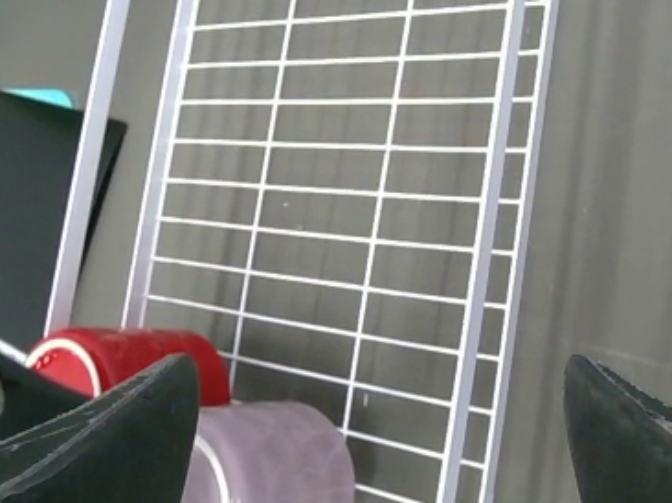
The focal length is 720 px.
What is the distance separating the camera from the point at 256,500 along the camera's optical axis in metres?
0.32

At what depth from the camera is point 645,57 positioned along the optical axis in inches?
14.69

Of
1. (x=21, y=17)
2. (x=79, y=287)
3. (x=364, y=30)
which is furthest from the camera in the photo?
(x=21, y=17)

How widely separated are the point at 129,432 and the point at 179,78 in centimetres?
47.4

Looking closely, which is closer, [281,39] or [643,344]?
[643,344]

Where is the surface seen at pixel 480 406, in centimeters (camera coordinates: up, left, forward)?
(-8.6, -8.0, 39.1)

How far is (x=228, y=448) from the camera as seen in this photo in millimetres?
324

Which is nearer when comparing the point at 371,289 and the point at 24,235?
the point at 371,289

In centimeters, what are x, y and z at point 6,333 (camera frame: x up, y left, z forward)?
(-6.7, 26.9, 61.0)

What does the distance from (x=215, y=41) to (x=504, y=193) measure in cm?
26.7

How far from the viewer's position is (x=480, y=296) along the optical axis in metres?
0.29

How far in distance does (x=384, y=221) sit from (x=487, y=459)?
0.542ft

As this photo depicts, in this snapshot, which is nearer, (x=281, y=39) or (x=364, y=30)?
(x=364, y=30)

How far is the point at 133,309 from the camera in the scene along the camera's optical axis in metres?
0.51

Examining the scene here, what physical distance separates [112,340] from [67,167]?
27.1 cm

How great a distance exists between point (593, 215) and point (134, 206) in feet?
1.15

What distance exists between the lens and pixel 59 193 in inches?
24.02

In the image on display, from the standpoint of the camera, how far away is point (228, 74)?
53.9cm

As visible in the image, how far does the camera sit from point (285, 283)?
47.8 centimetres

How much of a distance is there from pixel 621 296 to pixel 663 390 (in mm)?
51

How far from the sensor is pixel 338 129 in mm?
475

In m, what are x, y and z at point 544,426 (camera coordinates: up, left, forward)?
(-0.093, -0.110, 0.370)

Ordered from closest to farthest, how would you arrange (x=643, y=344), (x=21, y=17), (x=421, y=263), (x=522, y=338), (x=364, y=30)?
(x=643, y=344)
(x=522, y=338)
(x=421, y=263)
(x=364, y=30)
(x=21, y=17)
